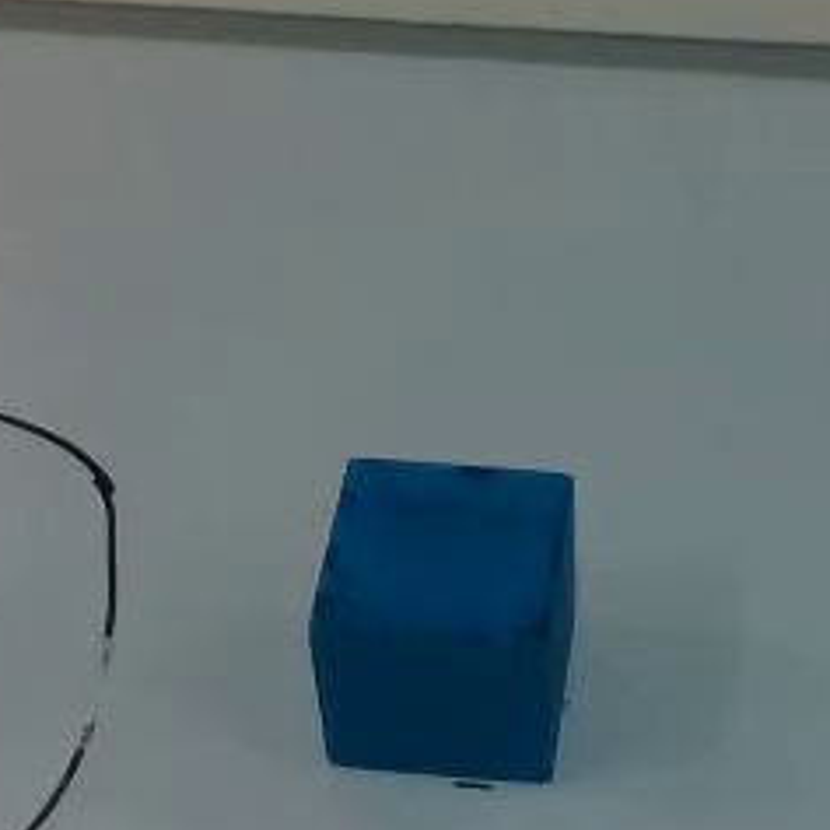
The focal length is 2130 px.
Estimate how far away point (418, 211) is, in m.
0.593
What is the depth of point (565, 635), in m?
0.461
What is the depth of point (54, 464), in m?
0.530
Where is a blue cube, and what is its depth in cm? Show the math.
Position in the image: (446, 593)
Edge pixels: (431, 773), (453, 466)
Span in the image = √((453 − 431)² + (773 − 466)²) = 308 px
True span ≈ 6.6 cm
Depth = focal length × true span ÷ span in the image = 2130 × 6.6 ÷ 308 = 45.6 cm
